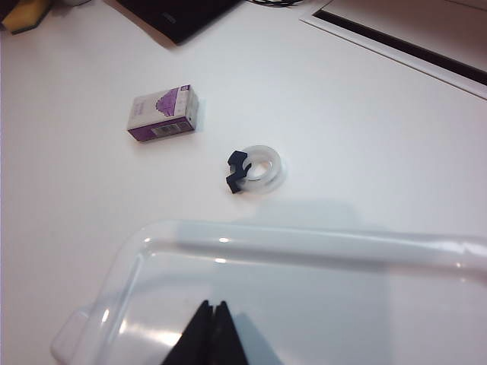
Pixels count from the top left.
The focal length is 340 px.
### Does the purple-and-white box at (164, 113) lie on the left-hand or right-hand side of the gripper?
Left.

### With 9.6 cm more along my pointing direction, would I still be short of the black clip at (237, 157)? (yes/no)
Yes.

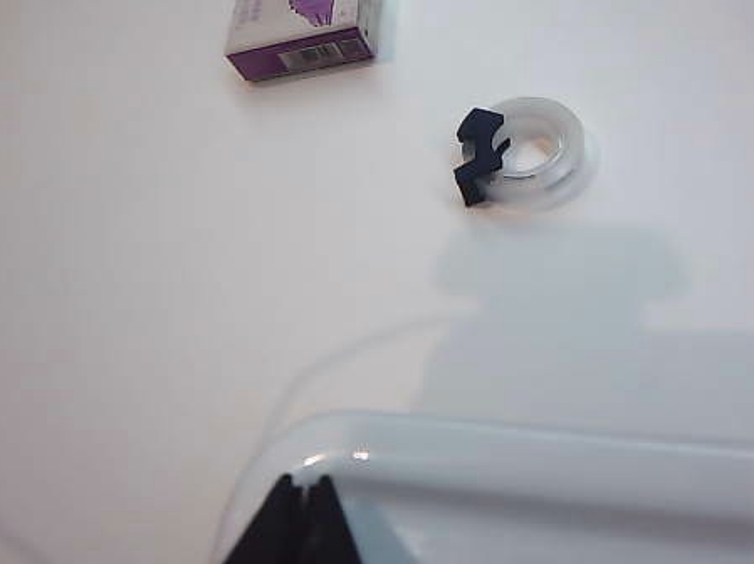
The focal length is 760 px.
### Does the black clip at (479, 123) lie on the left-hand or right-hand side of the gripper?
Right.

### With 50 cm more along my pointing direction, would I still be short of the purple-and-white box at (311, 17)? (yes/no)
No.

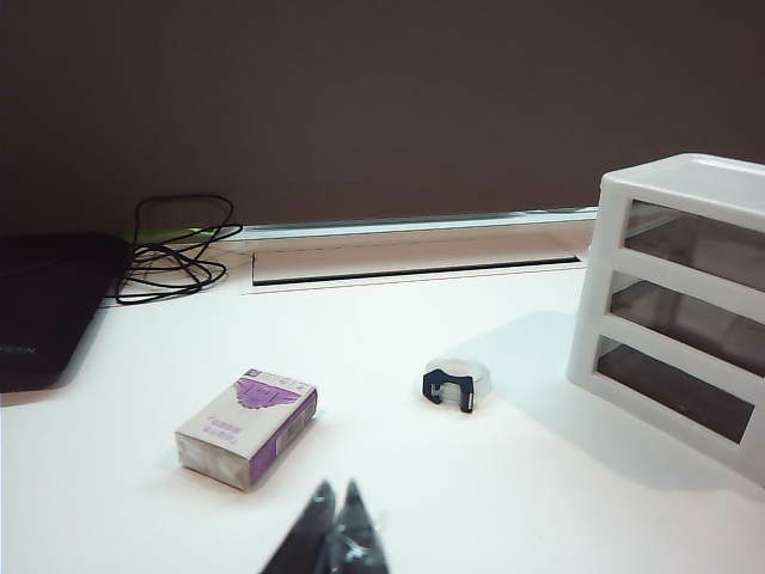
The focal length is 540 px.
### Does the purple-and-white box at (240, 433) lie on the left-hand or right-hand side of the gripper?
Left.

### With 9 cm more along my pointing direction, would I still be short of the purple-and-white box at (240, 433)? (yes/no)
Yes.

